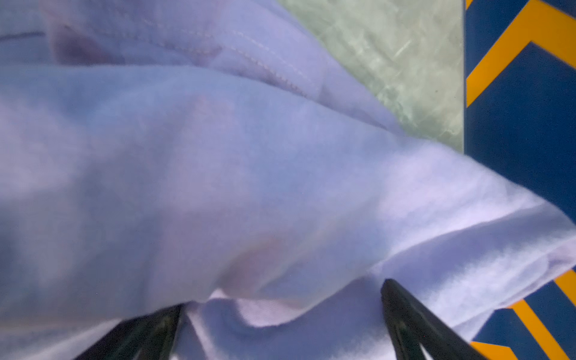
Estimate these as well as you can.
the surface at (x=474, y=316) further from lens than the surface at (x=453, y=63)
No.
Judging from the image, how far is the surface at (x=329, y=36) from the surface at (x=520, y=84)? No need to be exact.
Approx. 0.18 meters.
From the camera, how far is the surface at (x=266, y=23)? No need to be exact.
Approx. 0.09 meters.
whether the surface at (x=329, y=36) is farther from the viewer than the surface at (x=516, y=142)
No.
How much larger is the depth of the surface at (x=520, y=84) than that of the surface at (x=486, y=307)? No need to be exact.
Approx. 0.05 meters.
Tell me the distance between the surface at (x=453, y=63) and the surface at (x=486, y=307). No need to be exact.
Approx. 0.14 meters.
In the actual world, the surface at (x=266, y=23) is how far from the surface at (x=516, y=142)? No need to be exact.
Approx. 0.23 meters.
